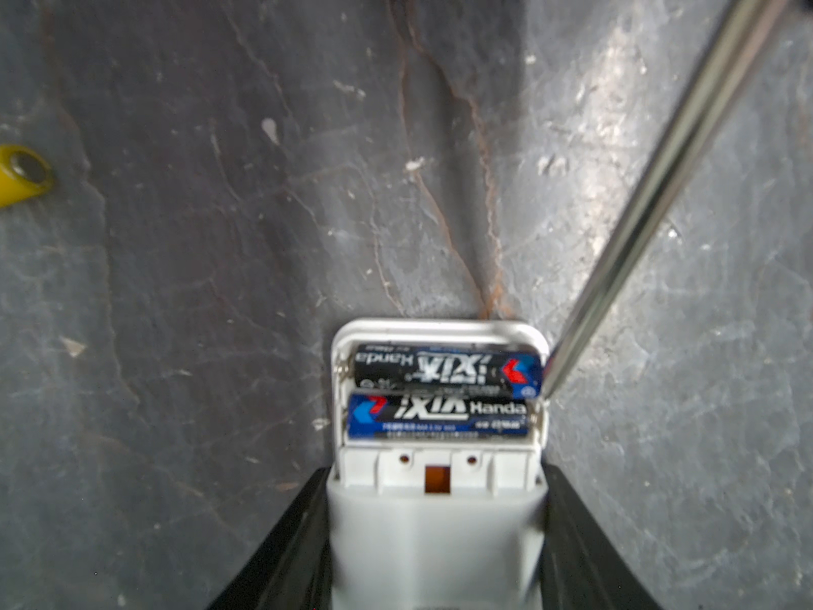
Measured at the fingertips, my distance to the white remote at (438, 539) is 1.6cm.
